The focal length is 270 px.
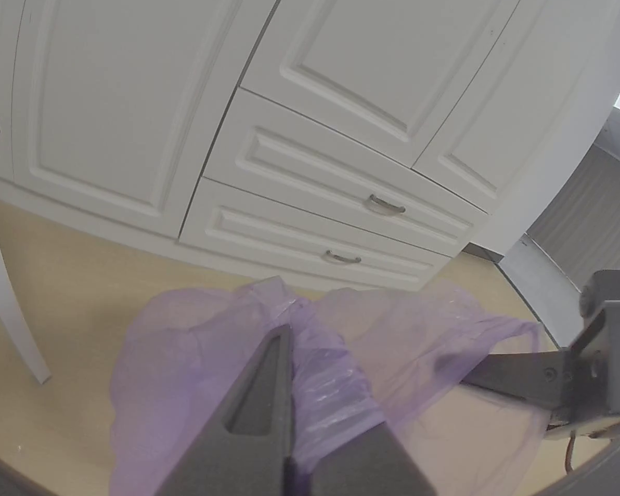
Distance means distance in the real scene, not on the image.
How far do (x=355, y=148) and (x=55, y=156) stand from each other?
0.592 metres

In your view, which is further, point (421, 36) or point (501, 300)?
point (501, 300)

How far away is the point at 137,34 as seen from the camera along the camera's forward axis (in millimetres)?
269

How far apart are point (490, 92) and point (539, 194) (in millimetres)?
1820

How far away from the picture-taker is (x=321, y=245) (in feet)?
2.186

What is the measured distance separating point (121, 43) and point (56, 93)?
0.512 feet

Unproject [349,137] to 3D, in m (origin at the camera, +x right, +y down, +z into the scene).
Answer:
(0.076, -0.205, 0.474)

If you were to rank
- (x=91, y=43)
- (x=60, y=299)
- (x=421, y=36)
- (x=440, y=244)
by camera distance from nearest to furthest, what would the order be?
(x=91, y=43), (x=421, y=36), (x=60, y=299), (x=440, y=244)

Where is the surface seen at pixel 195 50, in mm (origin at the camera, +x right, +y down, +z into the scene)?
(-172, -289, 312)

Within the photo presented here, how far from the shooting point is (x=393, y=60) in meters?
0.381

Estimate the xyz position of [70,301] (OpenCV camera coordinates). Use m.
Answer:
(-0.453, 0.125, 0.413)

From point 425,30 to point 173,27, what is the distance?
418 mm

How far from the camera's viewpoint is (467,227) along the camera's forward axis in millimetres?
757

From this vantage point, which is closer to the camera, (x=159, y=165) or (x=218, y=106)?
(x=218, y=106)

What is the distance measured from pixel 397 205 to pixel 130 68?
607 mm

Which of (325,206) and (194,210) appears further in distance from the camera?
(325,206)

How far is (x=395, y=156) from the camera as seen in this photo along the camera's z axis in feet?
1.728

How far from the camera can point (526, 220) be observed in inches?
72.98

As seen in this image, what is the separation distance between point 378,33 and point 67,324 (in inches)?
29.46

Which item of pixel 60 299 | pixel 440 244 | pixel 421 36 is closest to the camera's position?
pixel 421 36

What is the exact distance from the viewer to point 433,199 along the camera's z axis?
0.638 meters

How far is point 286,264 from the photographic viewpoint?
2.280ft

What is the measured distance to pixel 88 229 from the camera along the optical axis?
0.505 m
